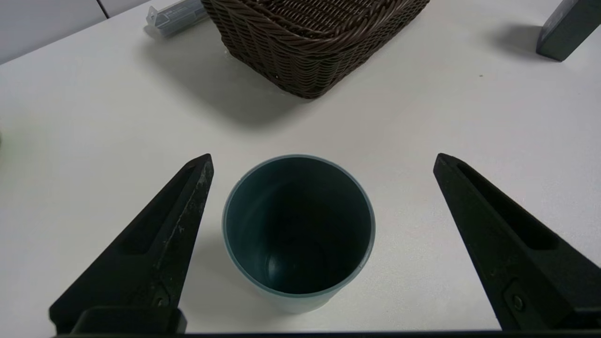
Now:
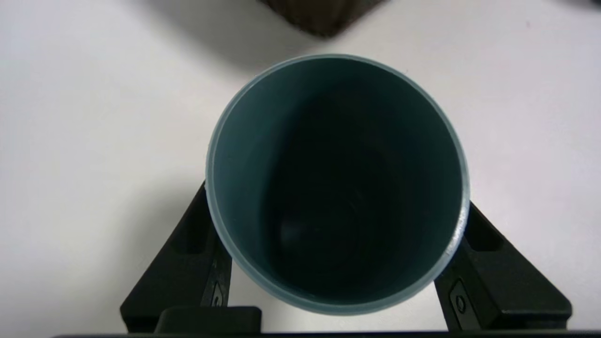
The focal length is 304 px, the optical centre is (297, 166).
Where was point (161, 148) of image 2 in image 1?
hidden
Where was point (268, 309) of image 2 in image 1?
[264, 315]
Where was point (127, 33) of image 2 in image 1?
[157, 105]
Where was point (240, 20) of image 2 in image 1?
[243, 89]
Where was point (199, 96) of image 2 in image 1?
[211, 149]
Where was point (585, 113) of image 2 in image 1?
[533, 147]
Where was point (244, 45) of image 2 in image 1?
[247, 108]
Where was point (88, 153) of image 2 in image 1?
[127, 197]
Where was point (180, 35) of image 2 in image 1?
[197, 104]
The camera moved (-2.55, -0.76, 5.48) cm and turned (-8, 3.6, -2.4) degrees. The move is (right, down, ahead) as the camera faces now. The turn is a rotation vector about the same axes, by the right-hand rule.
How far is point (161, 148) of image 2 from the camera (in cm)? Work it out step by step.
Match in image 1: hidden, so can't triangulate
Depth by eye ≈ 21.0 cm
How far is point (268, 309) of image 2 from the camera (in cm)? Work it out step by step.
Match in image 1: (264, 315)
Lens distortion: small
Corrected for the turn = (264, 315) rotated by (8, -3.6, 2.4) degrees = (242, 265)
Shift in y = 265 - 309 = -44 px
Pixels from centre = 265 - 166 = 99 px
Depth = (focal length × move down - pixels from centre × move ahead) / shift = (304 × (-0.76) - 99 × 5.48) / (-44) = (-231.04 - 542.52) / (-44) = -773.56 / (-44) = 17.6 cm
